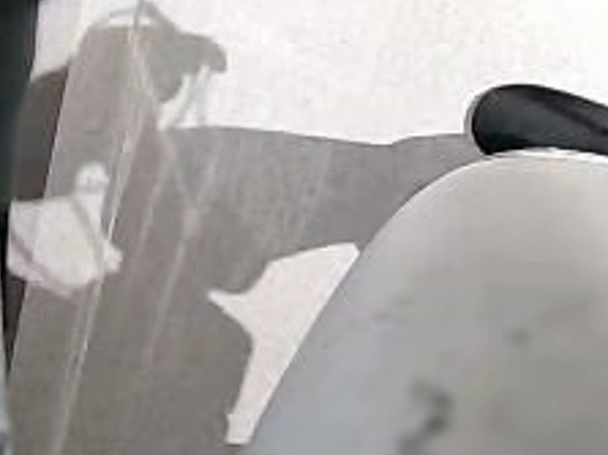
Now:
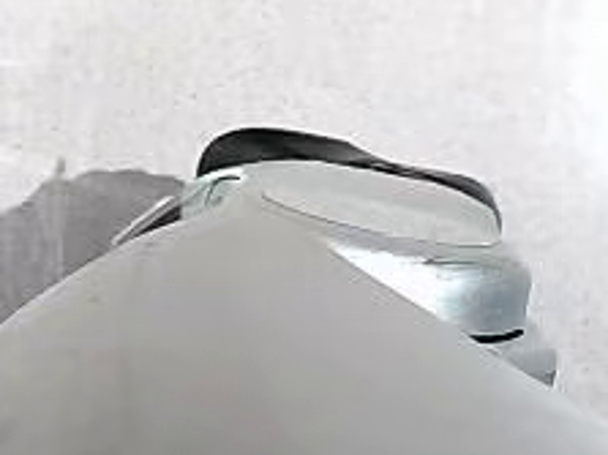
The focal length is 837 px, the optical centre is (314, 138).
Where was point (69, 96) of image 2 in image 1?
[372, 7]
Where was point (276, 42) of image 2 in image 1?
[582, 1]
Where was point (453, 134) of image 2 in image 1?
out of view
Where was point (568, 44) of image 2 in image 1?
out of view
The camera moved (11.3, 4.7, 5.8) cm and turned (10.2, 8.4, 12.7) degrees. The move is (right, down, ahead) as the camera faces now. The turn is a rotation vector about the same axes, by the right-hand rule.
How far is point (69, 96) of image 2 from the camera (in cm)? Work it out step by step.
Same point in image 1: (372, 7)
Lens distortion: small
Corrected for the turn = (372, 7) rotated by (-10.2, -8.4, -12.7) degrees = (236, 160)
Parallax in x = 236 - 69 = 167 px
Pixels from centre = 236 - 314 = -78 px
Depth = (focal length × move right - pixels from centre × move ahead) / parallax = (837 × 11.3 - (-78) × 5.8) / 167 = (9458.1 - (-452.4)) / 167 = 9910.5 / 167 = 59.3 cm
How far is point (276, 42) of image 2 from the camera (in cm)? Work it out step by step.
Same point in image 1: (582, 1)
Lens distortion: small
Corrected for the turn = (582, 1) rotated by (-10.2, -8.4, -12.7) degrees = (431, 113)
Parallax in x = 431 - 276 = 155 px
Pixels from centre = 431 - 314 = 117 px
Depth = (focal length × move right - pixels from centre × move ahead) / parallax = (837 × 11.3 - 117 × 5.8) / 155 = (9458.1 - 678.6) / 155 = 8779.5 / 155 = 56.6 cm
